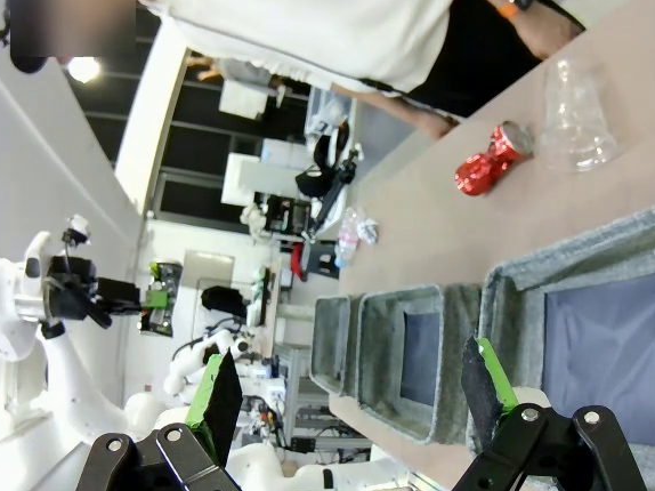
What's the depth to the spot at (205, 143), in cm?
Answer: It's 549.2 centimeters away.
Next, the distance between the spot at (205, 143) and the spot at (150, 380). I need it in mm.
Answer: That's roughly 3281 millimeters.
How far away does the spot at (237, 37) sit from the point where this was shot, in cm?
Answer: 65.4 centimeters from the camera.
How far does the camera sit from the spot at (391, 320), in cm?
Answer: It's about 78.3 centimeters away.
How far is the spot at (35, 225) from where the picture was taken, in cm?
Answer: The depth is 243.2 centimeters.
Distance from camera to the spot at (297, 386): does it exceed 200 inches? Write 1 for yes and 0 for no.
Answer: 0
